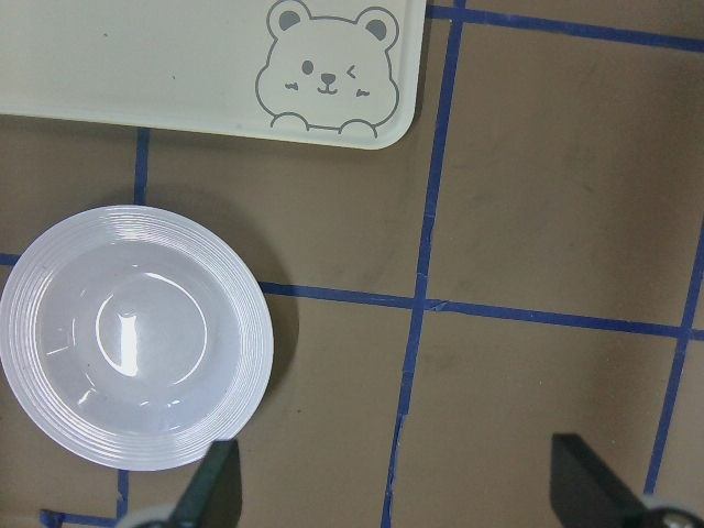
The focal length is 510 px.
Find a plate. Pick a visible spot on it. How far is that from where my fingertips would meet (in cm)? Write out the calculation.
Where the fingertips would meet: at (391, 448), depth ≈ 16.0 cm
Plate: at (138, 341), depth ≈ 44.1 cm
Ahead = object depth - fingertip depth = 44.1 - 16.0 = 28.1 cm
Right of the fingertips ≈ -19.8 cm
Down from the fingertips ≈ 0.9 cm
Distance = √(ahead² + right² + down²) = √(28.1² + (-19.8)² + 0.9²) = 34.4 cm
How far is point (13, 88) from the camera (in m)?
0.412
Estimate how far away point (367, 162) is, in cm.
42.5
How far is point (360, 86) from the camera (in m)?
0.414
